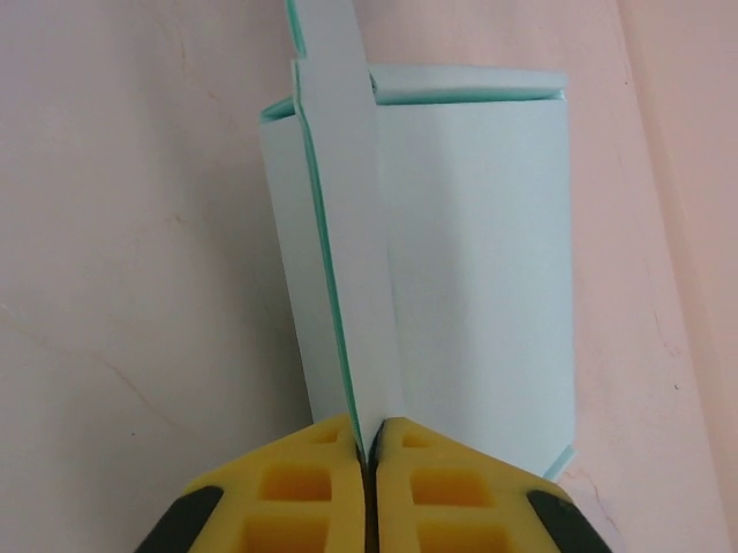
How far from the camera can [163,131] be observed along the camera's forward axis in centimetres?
13.2

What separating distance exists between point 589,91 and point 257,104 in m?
0.282

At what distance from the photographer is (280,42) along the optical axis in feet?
0.530

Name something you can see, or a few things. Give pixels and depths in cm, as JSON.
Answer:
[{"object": "paper box", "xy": [473, 254], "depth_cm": 12.8}]

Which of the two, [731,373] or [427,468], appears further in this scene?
[731,373]

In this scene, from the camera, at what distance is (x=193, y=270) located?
5.31 inches

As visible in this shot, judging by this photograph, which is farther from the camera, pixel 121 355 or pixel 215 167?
pixel 215 167

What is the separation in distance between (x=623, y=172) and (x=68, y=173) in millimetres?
381

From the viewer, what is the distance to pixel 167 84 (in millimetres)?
134

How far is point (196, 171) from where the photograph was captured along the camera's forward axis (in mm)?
138

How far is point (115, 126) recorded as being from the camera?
0.124 m

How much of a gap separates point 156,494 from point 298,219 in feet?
0.283

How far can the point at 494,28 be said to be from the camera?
0.254m

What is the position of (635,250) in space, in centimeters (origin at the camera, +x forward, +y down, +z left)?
(36.6, -2.1, -21.9)

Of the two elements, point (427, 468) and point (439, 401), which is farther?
point (439, 401)

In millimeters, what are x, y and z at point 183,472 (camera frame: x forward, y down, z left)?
(128, 56, 52)

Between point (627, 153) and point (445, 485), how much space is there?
1.268 ft

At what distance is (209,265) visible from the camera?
138 mm
